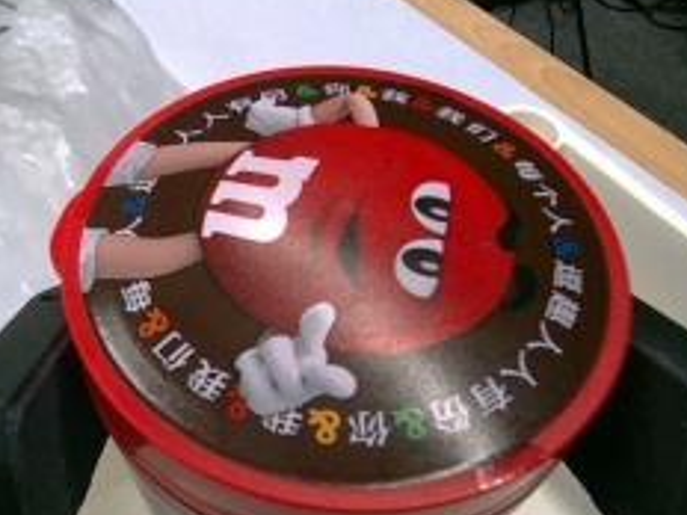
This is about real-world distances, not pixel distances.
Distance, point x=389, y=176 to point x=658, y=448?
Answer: approx. 4.4cm
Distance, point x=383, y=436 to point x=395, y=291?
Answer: approx. 1.6cm
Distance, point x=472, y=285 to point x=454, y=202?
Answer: approx. 1.2cm
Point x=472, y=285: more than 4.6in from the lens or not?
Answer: nope
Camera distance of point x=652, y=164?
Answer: approx. 30.6cm
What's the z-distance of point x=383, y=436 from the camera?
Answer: approx. 6.2cm
